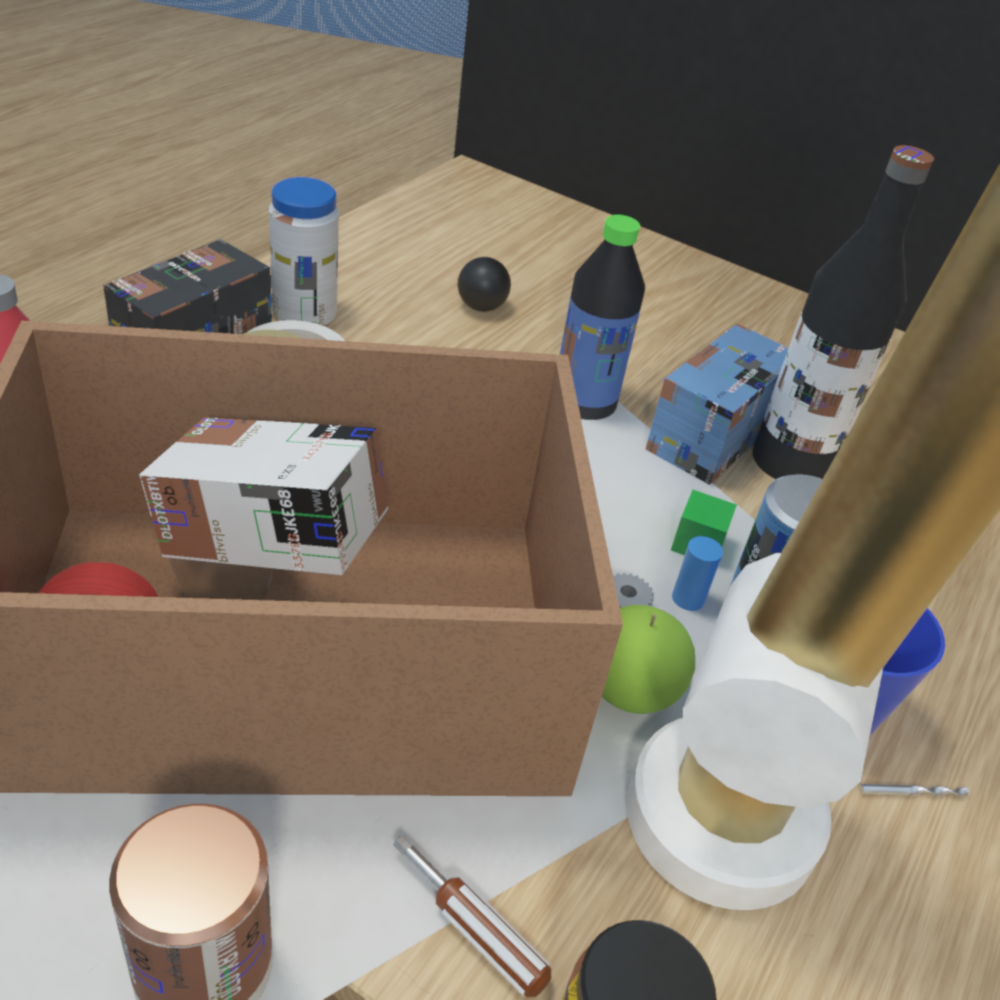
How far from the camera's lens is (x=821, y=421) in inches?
35.99

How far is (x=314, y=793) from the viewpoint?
66.7 cm

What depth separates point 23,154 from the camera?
8.405ft

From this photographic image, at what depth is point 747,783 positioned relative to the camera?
579mm

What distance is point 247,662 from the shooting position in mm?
578

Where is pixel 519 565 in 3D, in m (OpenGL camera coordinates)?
(0.016, -0.052, -0.840)

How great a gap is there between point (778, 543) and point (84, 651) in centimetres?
46.3

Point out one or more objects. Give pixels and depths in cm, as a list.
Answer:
- bottle (842, 332): 85.8 cm
- cylinder (697, 573): 80.2 cm

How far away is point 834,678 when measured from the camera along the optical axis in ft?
1.747

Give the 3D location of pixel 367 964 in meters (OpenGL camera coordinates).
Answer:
(-0.075, -0.261, -0.593)

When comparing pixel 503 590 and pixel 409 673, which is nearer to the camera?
pixel 409 673

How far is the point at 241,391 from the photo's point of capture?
76.0 centimetres

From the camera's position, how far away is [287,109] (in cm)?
294.8

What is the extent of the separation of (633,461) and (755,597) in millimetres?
387

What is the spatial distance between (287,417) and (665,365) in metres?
0.456

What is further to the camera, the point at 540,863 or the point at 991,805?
the point at 991,805

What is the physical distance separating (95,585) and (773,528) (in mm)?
458

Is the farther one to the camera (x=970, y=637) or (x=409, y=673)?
(x=970, y=637)
